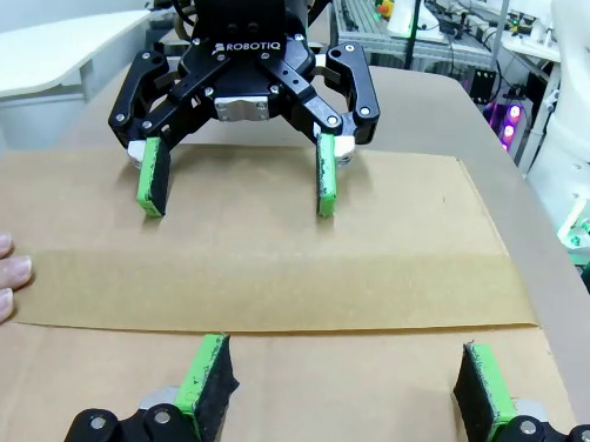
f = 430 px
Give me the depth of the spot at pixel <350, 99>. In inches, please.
Roughly 9.2 inches.
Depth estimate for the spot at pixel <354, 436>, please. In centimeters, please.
Roughly 12.9 centimeters.
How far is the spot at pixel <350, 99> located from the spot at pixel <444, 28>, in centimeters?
~161.1 centimeters
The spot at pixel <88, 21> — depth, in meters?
1.062 meters or so.
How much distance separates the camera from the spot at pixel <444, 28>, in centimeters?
Somewhere near 155.3 centimeters.
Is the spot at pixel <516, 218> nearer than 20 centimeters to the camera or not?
nope
